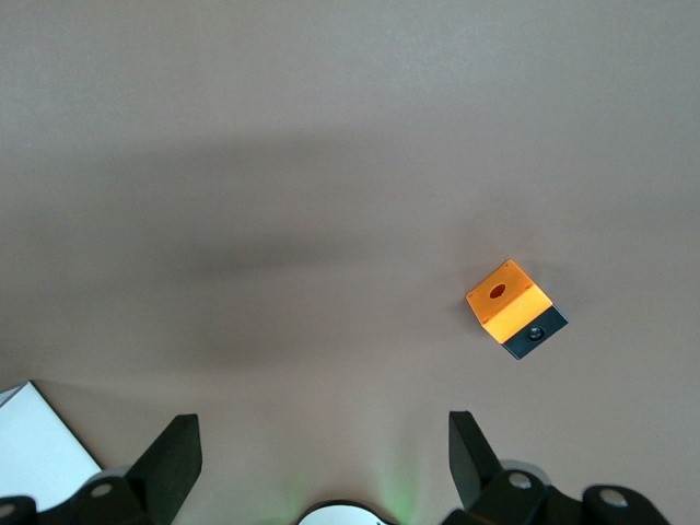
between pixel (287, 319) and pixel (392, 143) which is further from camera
Pixel (287, 319)
